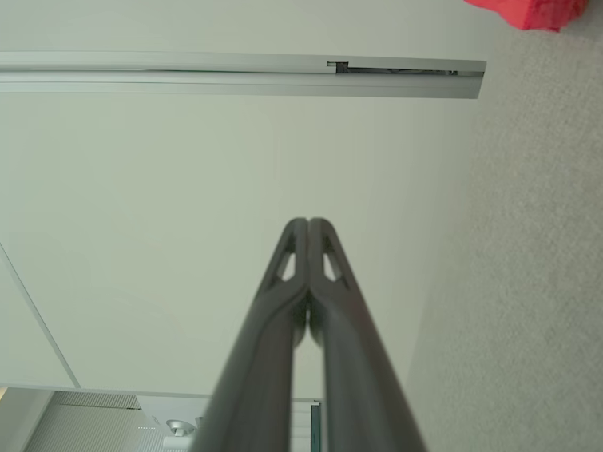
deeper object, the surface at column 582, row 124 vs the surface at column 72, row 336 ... the surface at column 72, row 336
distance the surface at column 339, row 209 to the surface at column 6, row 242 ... 771 mm
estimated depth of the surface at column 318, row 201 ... 792 mm
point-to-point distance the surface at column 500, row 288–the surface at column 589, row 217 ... 109 mm
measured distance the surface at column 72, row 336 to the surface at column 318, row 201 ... 839 mm
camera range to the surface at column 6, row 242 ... 912 mm
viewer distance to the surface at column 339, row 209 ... 800 mm
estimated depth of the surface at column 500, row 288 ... 291 mm
